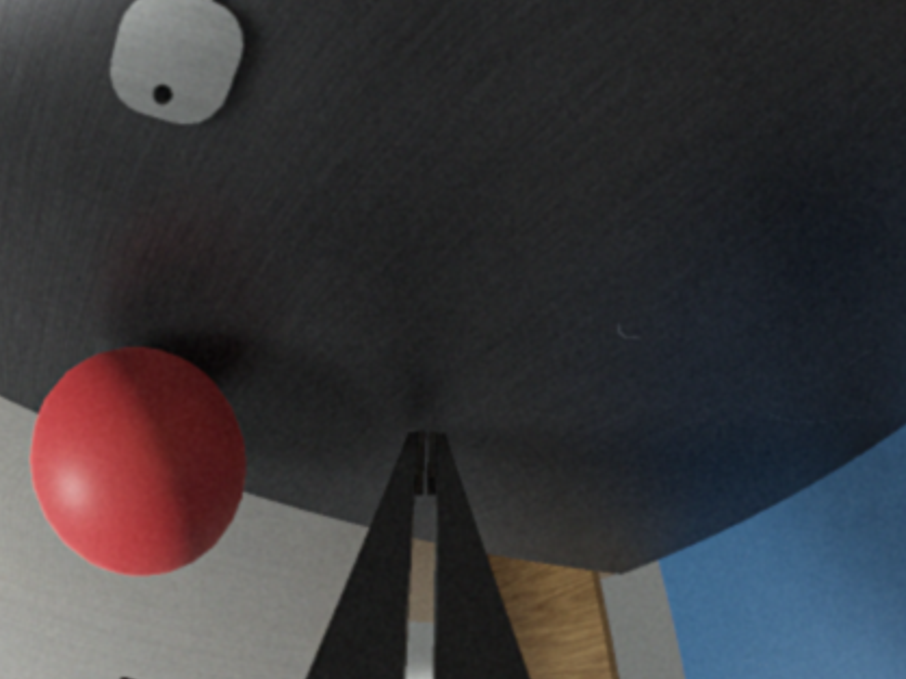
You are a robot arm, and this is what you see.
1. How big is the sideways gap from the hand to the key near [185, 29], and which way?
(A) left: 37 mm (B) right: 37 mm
(A)
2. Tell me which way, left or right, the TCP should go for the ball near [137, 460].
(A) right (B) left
(B)
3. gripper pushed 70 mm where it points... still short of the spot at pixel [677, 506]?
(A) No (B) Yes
(A)
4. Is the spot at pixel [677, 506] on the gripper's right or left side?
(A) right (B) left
(A)
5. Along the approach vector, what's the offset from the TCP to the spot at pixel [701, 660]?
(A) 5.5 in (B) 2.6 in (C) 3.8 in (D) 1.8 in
(D)
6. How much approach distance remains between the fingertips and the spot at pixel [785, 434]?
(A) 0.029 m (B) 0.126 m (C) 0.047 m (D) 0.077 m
(A)
